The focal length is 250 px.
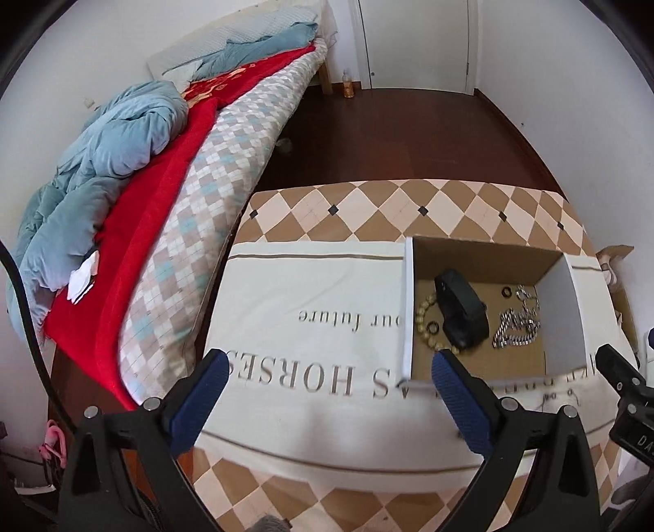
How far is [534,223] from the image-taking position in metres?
0.264

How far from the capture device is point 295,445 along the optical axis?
196 mm

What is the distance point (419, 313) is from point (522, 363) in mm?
130

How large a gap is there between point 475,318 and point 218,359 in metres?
0.190

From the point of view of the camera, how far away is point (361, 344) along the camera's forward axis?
0.236 m

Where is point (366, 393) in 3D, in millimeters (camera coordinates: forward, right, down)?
(212, 35, 107)

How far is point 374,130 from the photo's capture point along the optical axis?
1.195 metres

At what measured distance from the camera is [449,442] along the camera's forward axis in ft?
0.568

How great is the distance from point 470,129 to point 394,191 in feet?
4.320

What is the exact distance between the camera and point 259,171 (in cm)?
49.4

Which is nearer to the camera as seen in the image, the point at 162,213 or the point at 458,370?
the point at 458,370

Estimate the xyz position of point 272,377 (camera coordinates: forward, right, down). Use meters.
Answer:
(0.233, -0.057, 0.100)

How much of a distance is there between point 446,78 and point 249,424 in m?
2.265

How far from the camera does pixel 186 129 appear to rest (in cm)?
48.8

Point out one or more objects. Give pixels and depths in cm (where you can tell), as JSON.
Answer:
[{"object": "silver chain", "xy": [517, 323]}, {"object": "white printed cloth", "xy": [311, 311], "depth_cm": 26.2}, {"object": "black watch", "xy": [462, 311], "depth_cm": 18.8}, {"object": "open cardboard box", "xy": [560, 311]}]

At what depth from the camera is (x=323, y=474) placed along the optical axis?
0.178 m

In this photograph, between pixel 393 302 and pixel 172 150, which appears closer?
pixel 393 302

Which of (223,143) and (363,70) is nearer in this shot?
(223,143)
